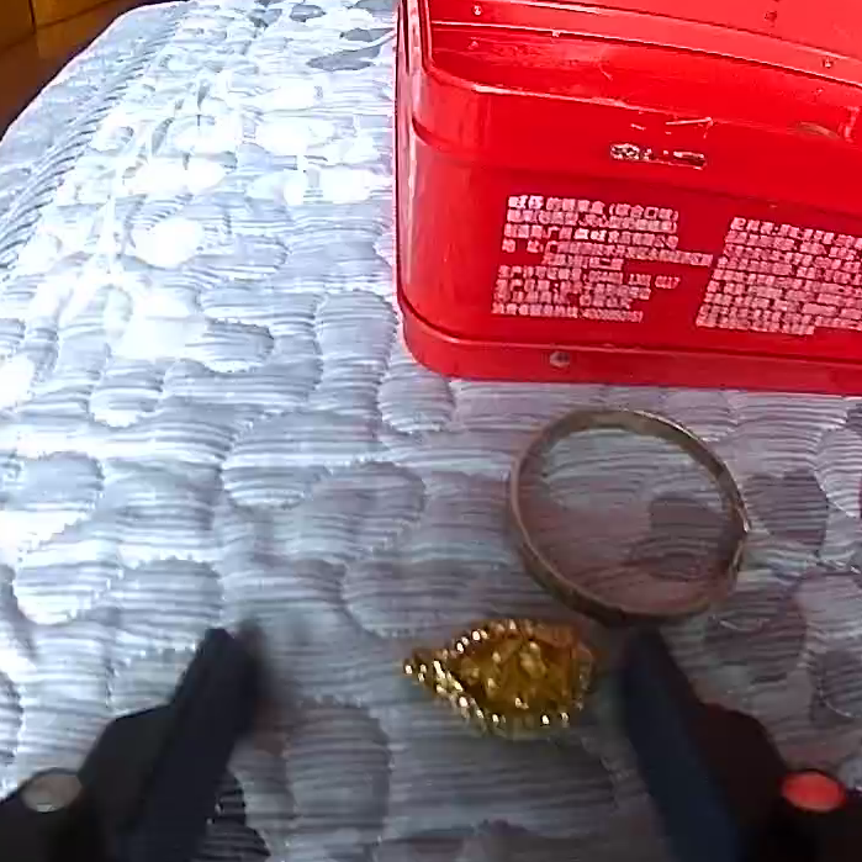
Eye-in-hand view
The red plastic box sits 12.1 centimeters from the camera.
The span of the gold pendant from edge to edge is 2.0 centimeters.
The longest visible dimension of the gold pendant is 3.0 centimeters.
